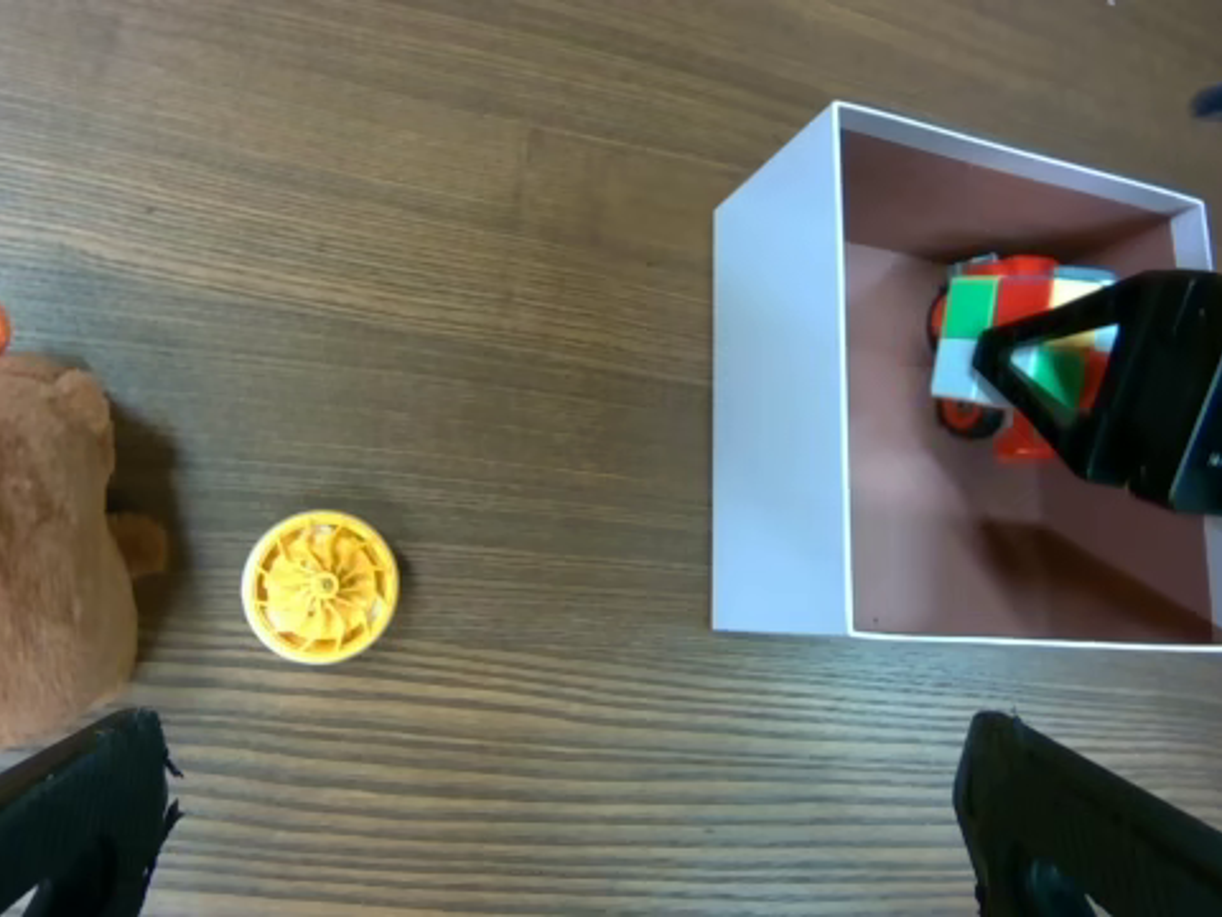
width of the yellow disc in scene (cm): 4.9
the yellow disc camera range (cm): 27.4
